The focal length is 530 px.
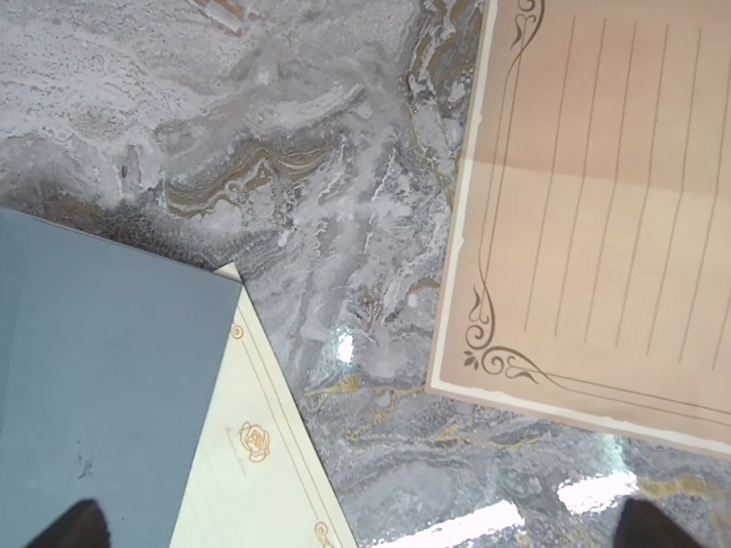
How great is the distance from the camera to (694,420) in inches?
8.58

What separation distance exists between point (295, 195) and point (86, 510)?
160mm

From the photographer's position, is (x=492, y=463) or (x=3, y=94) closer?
(x=492, y=463)

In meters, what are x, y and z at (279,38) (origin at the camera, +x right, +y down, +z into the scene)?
(-0.039, -0.101, 0.233)

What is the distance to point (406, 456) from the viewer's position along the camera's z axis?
235 millimetres

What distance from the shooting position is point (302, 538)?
0.798ft

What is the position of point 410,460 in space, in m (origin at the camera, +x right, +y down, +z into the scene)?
(0.019, 0.074, 0.235)

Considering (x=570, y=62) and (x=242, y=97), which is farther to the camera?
(x=242, y=97)

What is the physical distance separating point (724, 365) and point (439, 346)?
0.112m

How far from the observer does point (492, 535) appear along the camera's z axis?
0.231 metres

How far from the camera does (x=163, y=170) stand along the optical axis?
0.798 ft

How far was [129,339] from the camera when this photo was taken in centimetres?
24.9

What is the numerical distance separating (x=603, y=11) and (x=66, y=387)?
289 millimetres

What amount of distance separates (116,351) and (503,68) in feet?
0.700

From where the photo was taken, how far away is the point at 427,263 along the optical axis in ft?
0.753

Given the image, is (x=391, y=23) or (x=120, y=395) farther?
(x=120, y=395)

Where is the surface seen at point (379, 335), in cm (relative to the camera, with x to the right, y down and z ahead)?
(0.6, 2.4, 23.4)

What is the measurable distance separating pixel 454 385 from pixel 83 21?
237mm

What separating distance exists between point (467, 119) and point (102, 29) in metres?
0.178

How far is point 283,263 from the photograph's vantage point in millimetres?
238

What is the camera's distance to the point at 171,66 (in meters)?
0.240
